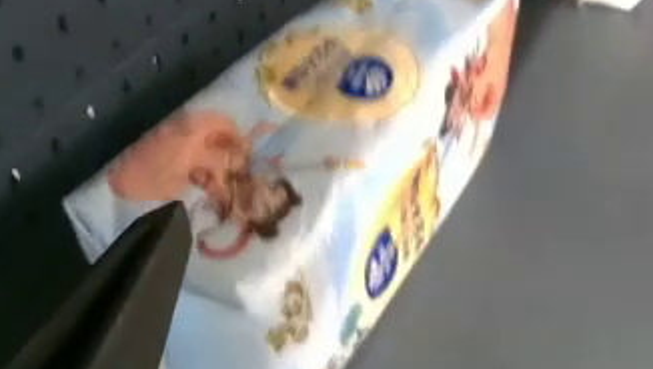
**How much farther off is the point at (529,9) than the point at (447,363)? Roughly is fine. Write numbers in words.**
twenty-one centimetres

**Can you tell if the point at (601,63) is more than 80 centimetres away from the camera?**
no

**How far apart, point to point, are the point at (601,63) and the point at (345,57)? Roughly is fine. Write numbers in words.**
twenty-five centimetres

